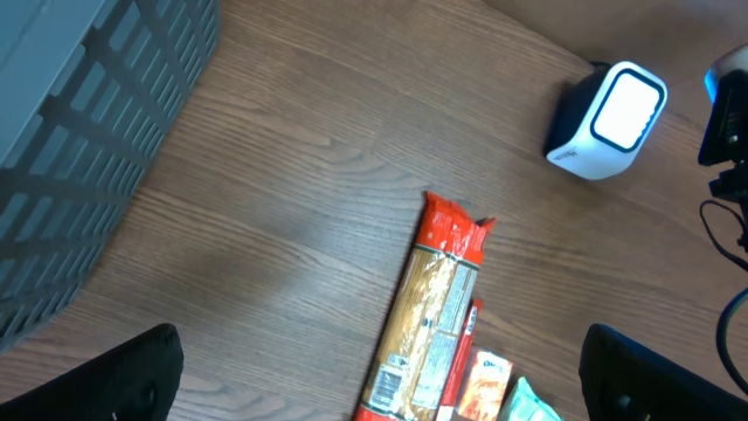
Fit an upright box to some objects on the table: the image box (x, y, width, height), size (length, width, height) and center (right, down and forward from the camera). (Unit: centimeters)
white and black device: [545, 61, 122, 119], [11.9, 9.0, 9.0], [28.3, -10.7, 47.5] cm

